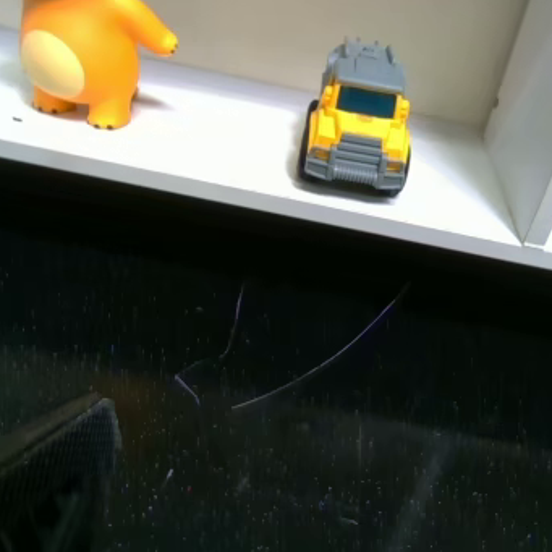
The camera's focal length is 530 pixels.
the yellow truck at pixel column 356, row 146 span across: 55 millimeters
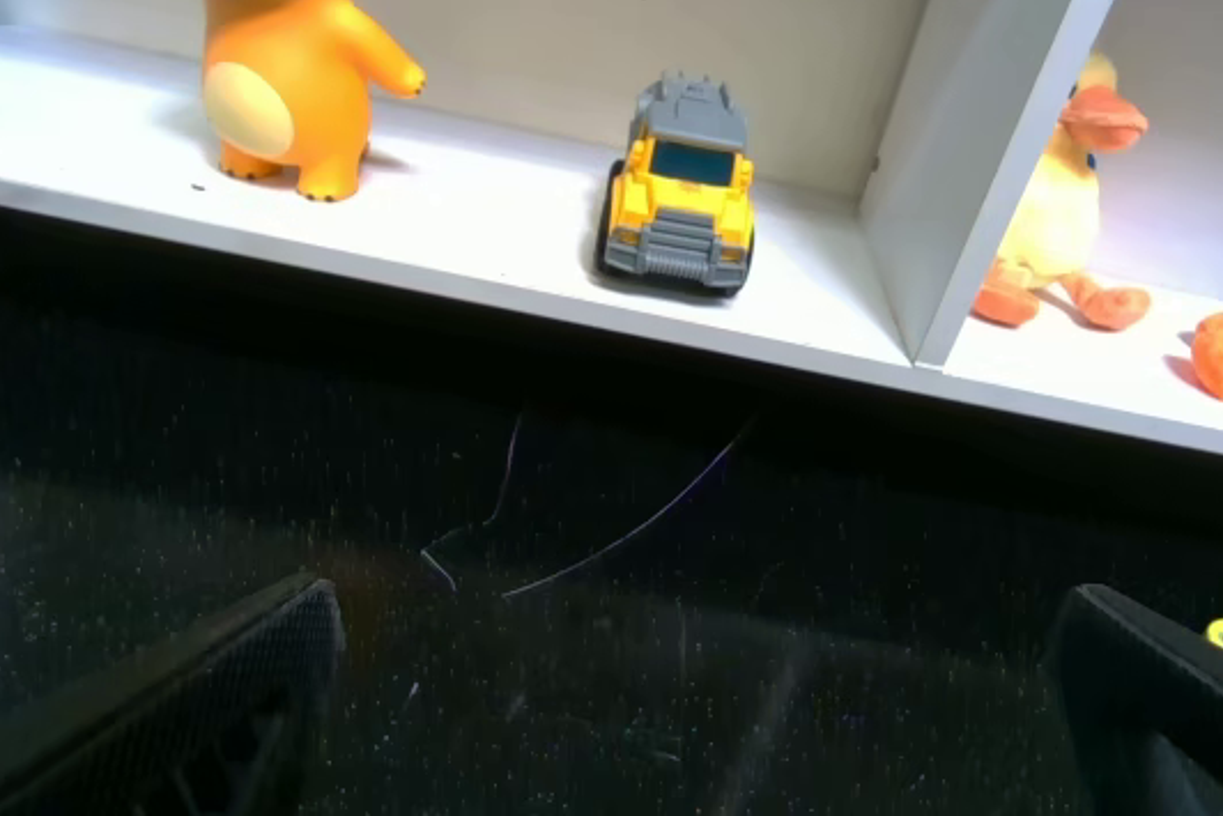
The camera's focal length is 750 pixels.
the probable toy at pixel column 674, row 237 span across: 56 millimeters
